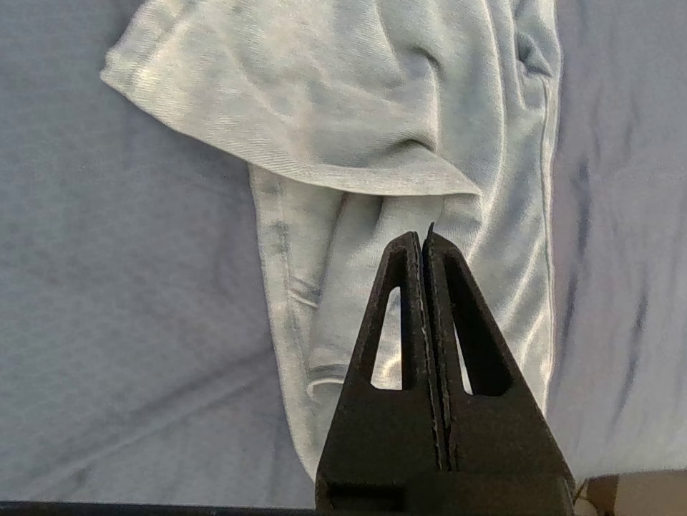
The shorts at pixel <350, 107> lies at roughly 11.0 inches from the camera.
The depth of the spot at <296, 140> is 10.6 inches.
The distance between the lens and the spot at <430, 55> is 12.1 inches.
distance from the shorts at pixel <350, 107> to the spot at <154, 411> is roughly 8.1 inches
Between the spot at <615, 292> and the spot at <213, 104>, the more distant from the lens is the spot at <615, 292>.
